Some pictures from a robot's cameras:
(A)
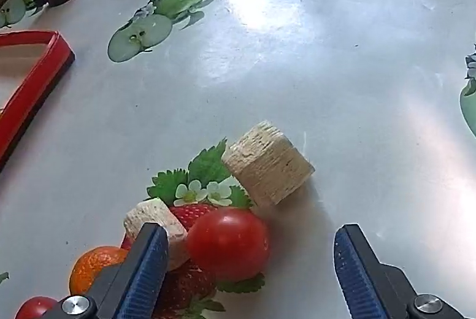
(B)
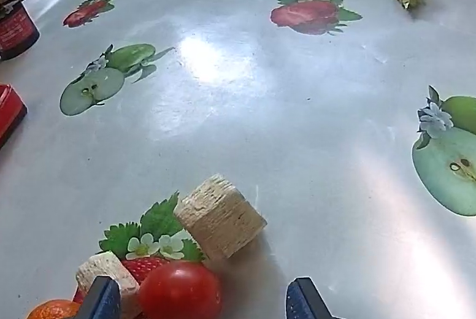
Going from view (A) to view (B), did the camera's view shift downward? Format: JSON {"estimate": "no"}
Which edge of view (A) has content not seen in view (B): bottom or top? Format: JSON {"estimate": "bottom"}
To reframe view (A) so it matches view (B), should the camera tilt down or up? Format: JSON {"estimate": "up"}
